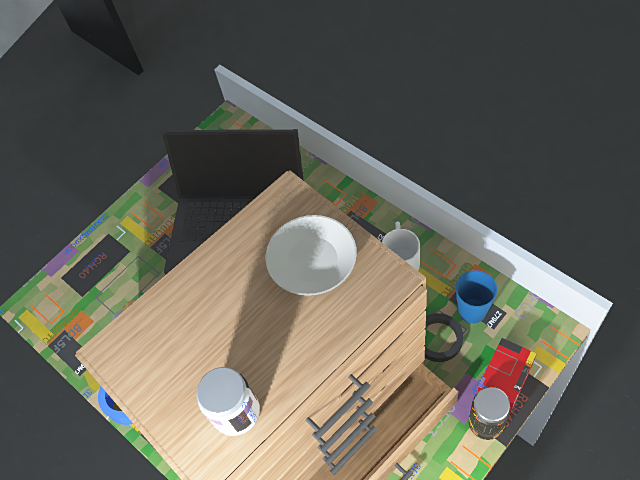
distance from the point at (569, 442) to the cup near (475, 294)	1.01 m
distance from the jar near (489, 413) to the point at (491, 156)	1.72 m
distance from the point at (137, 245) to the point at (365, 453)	0.74 m
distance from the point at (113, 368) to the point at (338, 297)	0.37 m
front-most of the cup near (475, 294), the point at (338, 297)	the point at (338, 297)
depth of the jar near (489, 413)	1.32 m
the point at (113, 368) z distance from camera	1.13 m
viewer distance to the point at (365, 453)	1.42 m
